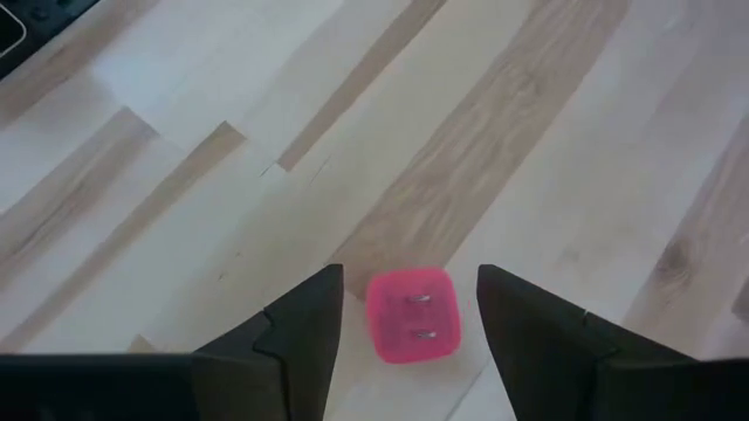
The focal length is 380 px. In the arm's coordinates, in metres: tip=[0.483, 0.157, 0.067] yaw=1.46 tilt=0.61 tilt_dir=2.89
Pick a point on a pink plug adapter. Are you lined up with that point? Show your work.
Pink plug adapter: at (412, 302)
Where the gripper would land if it went straight down: (393, 285)
Offset right in the image ≈ 0.008 m
Offset up in the image ≈ -0.006 m
Image right, in the arm's axes = (cos(yaw), sin(yaw)) = (cos(1.46), sin(1.46)) = (0.111, 0.994)
Image up, in the arm's axes = (-sin(yaw), cos(yaw)) = (-0.994, 0.111)
Move = offset right × image right + offset up × image up = 0.008 × (0.111, 0.994) + (-0.006) × (-0.994, 0.111) = (0.007, 0.007) m
Target = tip + move = (0.483, 0.157) + (0.007, 0.007) = (0.490, 0.164) m
Length of the move = √(0.007² + 0.007²) = 0.010 m
Lined up (within 0.02 m)? 0.010 < 0.02, so yes
